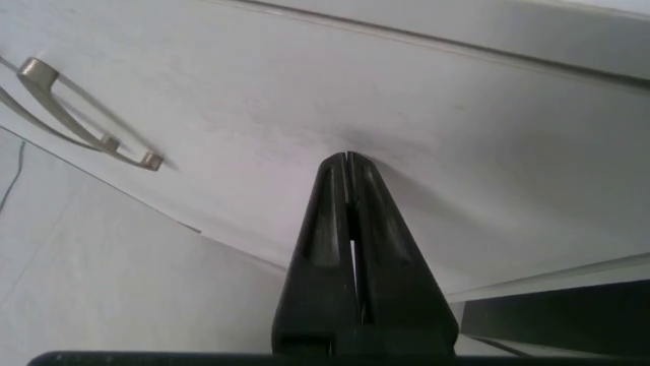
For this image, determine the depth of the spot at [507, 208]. Around 125 mm.
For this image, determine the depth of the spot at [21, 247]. Around 1046 mm.
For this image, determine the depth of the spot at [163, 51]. Around 125 mm.
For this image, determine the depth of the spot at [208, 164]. Around 230 mm.
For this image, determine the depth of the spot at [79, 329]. Around 949 mm.
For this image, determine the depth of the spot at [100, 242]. Around 1023 mm.
